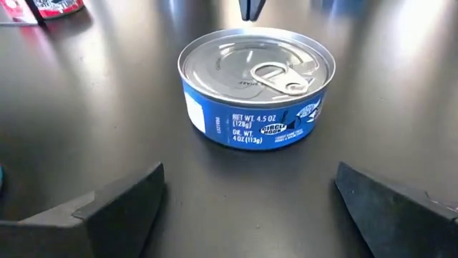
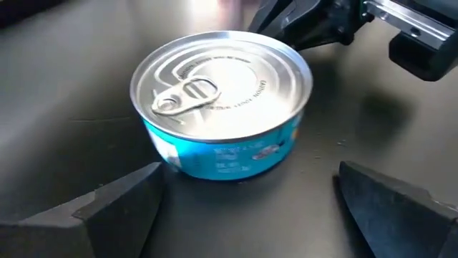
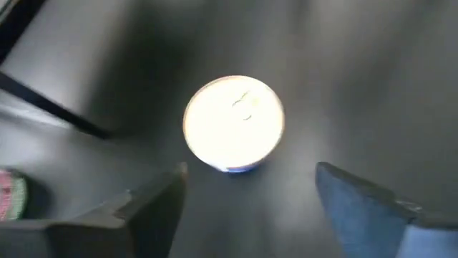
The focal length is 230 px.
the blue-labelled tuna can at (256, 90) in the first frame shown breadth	7.1 cm
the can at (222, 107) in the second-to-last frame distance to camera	9.8 cm
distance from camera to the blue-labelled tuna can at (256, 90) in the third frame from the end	11.2 cm
